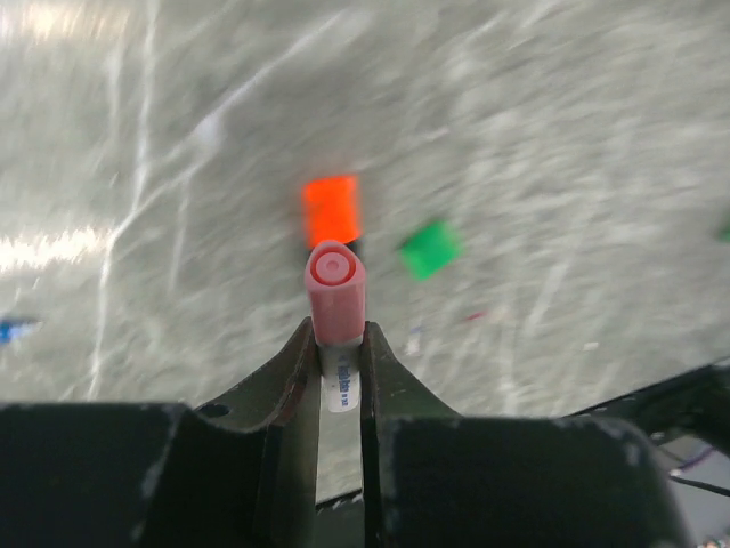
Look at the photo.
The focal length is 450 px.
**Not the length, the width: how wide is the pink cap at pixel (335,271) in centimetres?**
1.5 cm.

